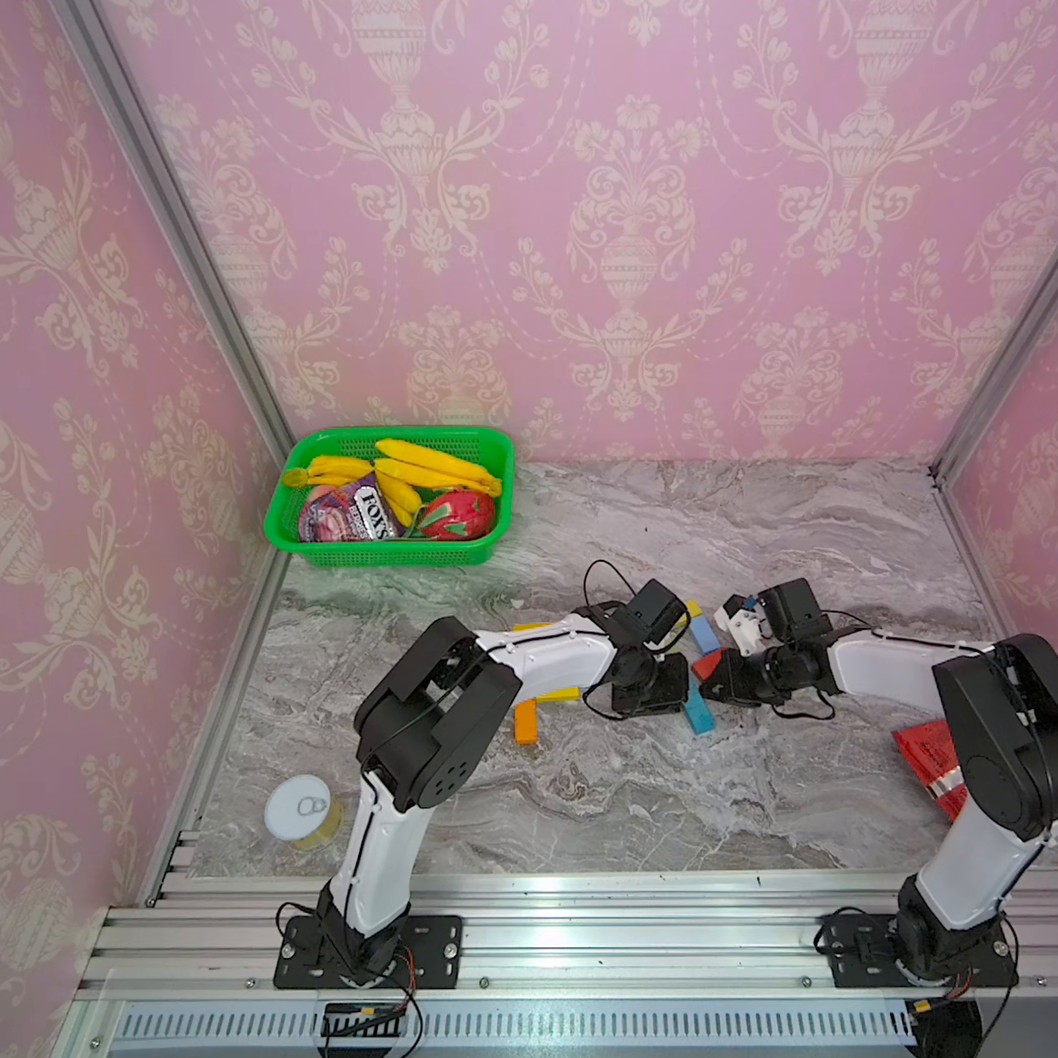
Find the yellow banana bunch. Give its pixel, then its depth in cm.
(399, 469), 110.4 cm
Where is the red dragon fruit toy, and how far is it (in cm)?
(446, 516), 105.3 cm
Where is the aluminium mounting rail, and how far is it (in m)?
(735, 967), 0.747 m
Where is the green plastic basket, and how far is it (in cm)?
(344, 495), 107.2 cm
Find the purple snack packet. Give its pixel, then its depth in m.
(357, 510), 1.071 m
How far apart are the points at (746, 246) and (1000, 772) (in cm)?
72.7
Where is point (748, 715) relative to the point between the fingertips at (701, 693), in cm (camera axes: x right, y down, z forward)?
6.3, 2.8, -1.5
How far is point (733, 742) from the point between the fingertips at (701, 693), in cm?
7.8
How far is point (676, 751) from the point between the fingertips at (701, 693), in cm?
9.2
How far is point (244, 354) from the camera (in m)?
1.044
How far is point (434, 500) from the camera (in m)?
1.086
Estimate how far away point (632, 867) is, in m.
0.816
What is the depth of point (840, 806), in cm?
86.1
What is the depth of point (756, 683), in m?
0.848
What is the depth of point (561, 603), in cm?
105.3
